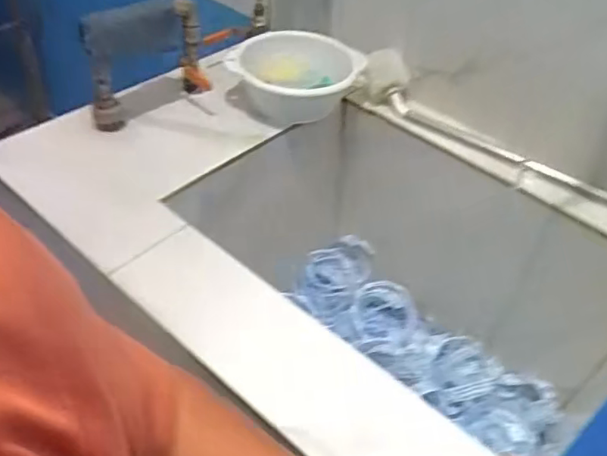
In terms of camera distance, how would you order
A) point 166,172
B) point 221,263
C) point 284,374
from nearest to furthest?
point 284,374
point 221,263
point 166,172

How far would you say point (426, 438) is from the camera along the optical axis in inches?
23.84

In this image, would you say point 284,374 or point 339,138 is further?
point 339,138

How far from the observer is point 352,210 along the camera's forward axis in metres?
1.20

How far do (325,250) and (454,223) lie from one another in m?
0.28

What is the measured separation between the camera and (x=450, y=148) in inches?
39.96

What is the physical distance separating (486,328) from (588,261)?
0.784 feet

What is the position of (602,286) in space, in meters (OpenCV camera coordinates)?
(0.489, 0.096, 0.958)

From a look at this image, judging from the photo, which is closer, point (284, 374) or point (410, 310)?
point (284, 374)

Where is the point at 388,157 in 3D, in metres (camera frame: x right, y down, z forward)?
(0.158, -0.132, 1.087)

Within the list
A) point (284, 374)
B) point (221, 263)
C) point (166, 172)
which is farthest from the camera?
point (166, 172)

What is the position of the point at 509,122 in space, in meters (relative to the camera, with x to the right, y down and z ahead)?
(0.377, -0.193, 1.068)

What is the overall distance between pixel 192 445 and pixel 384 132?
771 millimetres

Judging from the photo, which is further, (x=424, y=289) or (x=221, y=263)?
(x=424, y=289)

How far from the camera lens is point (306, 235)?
1.24 meters

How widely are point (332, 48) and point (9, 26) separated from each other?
1668mm

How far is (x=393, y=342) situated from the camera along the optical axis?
1.10 metres

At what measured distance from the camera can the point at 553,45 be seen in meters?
0.92

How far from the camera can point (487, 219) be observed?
3.465 feet

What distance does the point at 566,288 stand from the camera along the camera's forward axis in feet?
3.29

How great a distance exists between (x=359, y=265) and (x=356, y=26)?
0.48 meters

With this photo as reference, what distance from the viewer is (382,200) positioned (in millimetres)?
1154

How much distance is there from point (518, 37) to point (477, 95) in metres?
0.14
